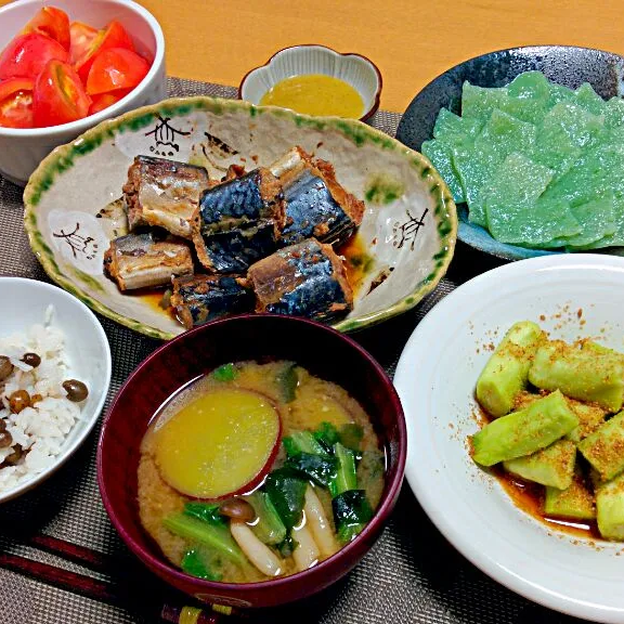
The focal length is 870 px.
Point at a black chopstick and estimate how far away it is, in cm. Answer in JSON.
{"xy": [96, 588], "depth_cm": 37.0}
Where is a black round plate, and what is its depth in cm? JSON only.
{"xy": [608, 85], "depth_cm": 52.0}
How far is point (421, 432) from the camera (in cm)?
36.6
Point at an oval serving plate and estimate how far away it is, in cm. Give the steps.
Pixel: (248, 142)
Edges: (27, 191), (453, 207)
Size in the image = sqrt((453 - 27)**2 + (207 - 191)**2) = 426 px
Physical size ~ 22.7 cm
Depth = focal length * physical size / size in the image = 870 * 22.7 / 426 = 46.4 cm
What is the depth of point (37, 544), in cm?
38.7
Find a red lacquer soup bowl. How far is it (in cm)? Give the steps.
Pixel: (203, 361)
Edges: (107, 506), (382, 369)
Size in the image = sqrt((382 - 107)**2 + (506 - 369)**2) = 307 px
Physical size ~ 12.8 cm
Depth = focal length * physical size / size in the image = 870 * 12.8 / 307 = 36.3 cm
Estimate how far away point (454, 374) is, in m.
0.39
